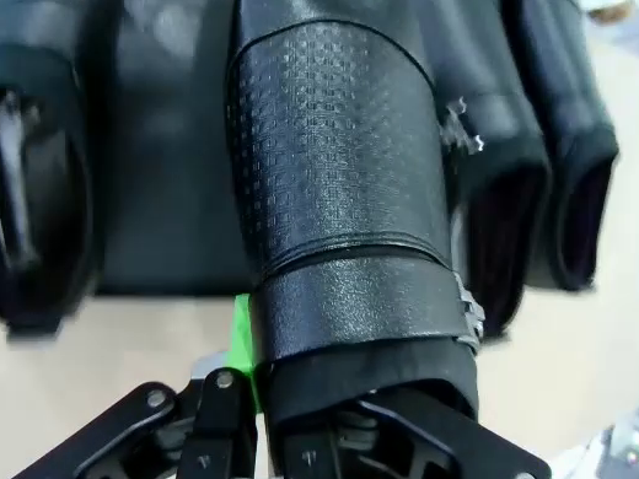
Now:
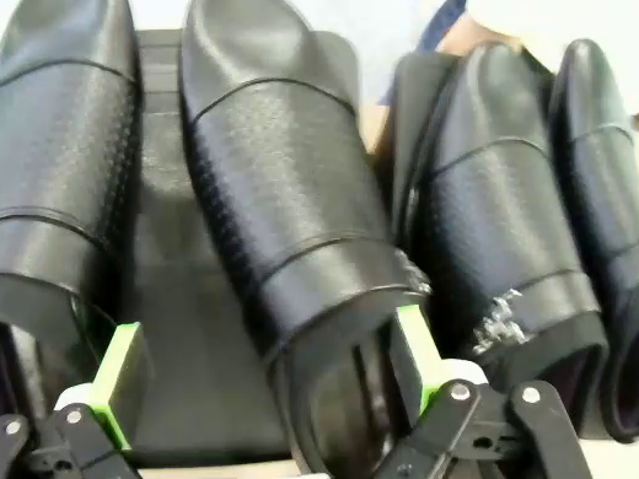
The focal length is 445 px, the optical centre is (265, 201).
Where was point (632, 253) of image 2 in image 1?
[573, 98]
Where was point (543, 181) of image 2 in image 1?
[491, 18]
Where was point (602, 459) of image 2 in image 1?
[544, 335]
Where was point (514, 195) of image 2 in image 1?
[463, 23]
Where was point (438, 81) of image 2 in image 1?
out of view
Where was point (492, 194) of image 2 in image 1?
[442, 20]
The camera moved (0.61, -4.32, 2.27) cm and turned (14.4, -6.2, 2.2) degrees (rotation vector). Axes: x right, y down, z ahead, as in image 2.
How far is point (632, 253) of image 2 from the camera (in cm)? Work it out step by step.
Same point in image 1: (573, 98)
Lens distortion: too large to triangulate
Depth by eye ~ 18.0 cm
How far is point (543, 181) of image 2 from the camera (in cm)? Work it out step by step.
Same point in image 1: (491, 18)
Lens distortion: too large to triangulate
Depth by eye ~ 19.3 cm
